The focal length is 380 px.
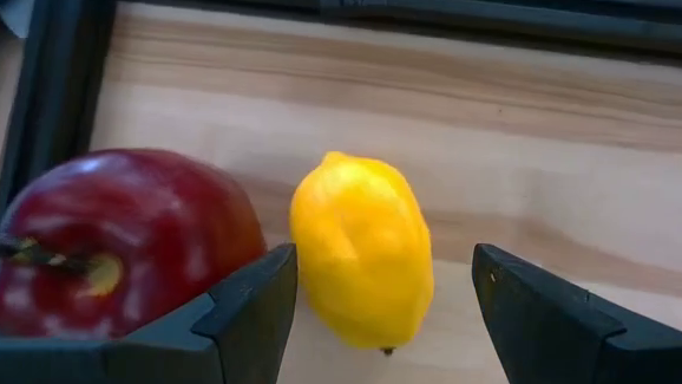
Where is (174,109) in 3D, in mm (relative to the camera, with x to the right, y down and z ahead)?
(-74, -37, 173)

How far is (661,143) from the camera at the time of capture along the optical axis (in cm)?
15.4

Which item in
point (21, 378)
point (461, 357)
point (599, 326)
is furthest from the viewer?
point (461, 357)

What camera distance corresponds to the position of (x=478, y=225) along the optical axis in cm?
15.8

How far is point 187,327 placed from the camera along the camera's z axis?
6.2cm

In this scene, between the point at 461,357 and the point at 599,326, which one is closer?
the point at 599,326

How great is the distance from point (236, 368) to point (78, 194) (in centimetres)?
6.0

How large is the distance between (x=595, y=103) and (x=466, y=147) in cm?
5.8

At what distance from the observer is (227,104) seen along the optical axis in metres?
0.17

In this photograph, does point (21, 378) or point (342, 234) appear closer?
point (21, 378)

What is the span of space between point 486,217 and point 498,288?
74mm

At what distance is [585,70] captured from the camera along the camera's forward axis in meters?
0.16

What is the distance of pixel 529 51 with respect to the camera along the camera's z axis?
0.16 metres

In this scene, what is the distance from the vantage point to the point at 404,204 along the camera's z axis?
128 mm

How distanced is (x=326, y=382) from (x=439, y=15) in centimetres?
15.7

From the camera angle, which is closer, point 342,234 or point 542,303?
point 542,303

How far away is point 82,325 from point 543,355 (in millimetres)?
102

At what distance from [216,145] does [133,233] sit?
84 millimetres

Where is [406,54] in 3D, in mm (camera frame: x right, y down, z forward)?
(29, -59, 166)

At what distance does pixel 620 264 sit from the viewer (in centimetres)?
15.2

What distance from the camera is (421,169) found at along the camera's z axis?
0.531 feet

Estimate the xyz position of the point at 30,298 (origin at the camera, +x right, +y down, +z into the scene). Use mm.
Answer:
(-72, 25, 91)

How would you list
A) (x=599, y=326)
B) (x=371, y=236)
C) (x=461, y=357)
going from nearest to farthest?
(x=599, y=326) < (x=371, y=236) < (x=461, y=357)
